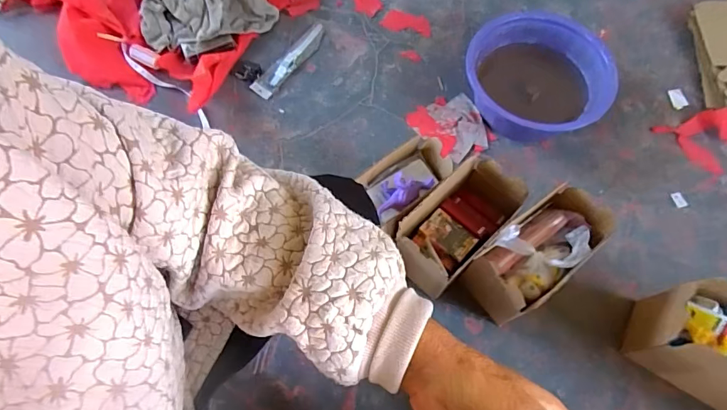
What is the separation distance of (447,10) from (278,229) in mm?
958

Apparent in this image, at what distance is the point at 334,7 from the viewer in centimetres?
105.8

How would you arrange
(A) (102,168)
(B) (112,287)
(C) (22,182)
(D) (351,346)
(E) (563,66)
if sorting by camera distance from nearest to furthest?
(C) (22,182) → (B) (112,287) → (A) (102,168) → (D) (351,346) → (E) (563,66)

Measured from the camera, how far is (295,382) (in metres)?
0.722

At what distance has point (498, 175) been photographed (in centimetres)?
70.6

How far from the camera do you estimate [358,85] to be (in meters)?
0.963

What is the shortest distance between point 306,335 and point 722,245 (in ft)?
3.007

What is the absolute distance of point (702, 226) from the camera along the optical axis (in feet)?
2.747

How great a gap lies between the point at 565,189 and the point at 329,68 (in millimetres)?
574

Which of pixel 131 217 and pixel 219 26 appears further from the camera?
pixel 219 26

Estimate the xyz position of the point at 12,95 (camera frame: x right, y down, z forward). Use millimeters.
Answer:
(-147, -46, 180)

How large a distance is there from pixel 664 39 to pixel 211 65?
107.4 centimetres

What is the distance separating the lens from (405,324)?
0.895 feet

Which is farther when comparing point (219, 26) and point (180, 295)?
point (219, 26)

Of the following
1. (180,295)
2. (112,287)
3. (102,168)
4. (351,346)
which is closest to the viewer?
(112,287)

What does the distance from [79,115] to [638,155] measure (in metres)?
1.005

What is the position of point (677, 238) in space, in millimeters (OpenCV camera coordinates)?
(609, 65, 830)

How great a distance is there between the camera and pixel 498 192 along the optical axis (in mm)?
723

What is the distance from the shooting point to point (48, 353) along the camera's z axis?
19.7 cm

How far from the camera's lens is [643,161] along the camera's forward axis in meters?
0.899

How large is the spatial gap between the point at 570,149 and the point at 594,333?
0.376m

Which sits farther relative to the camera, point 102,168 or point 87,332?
point 102,168

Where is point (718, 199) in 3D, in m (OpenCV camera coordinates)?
(0.704, -0.011, 0.848)
